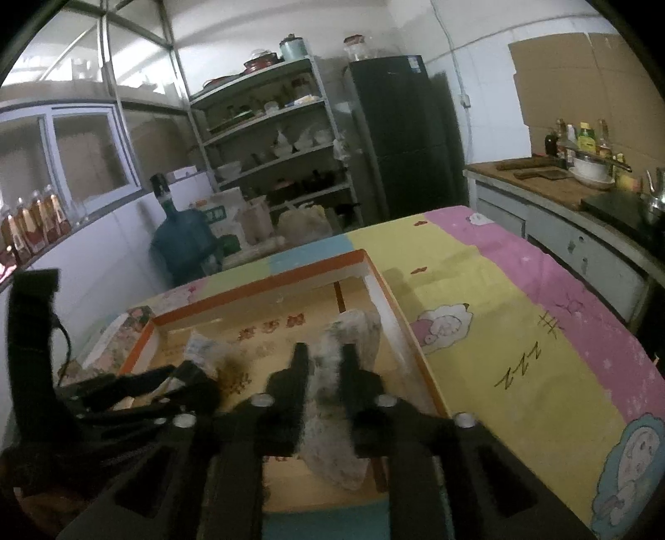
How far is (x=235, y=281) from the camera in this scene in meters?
0.388

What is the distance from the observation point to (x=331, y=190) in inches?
71.71

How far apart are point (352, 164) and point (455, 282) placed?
1931 millimetres

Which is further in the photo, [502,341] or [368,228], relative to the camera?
[368,228]

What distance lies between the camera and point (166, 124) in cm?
133.2

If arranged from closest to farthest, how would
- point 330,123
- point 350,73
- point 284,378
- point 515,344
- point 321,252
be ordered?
point 284,378
point 515,344
point 321,252
point 350,73
point 330,123

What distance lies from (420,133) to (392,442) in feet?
6.266

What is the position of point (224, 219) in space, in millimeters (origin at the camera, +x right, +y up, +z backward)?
(-548, 339, -1251)

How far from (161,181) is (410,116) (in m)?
1.559

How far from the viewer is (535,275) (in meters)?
0.193

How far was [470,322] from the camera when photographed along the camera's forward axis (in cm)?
18.1

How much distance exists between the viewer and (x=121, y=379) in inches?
5.77

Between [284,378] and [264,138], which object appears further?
[264,138]

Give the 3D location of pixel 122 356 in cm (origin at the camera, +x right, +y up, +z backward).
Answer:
(-23.8, -8.4, -21.7)

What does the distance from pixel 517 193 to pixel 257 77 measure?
1860mm

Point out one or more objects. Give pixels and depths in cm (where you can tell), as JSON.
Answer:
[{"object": "water jug", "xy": [183, 241]}, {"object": "dark fridge", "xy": [399, 137], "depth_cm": 150.0}, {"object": "shelf rack", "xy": [270, 137], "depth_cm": 180.8}, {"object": "pastel cartoon sheet", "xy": [499, 332], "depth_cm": 16.1}]

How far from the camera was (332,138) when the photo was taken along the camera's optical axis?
1674 millimetres

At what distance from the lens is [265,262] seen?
0.412 metres
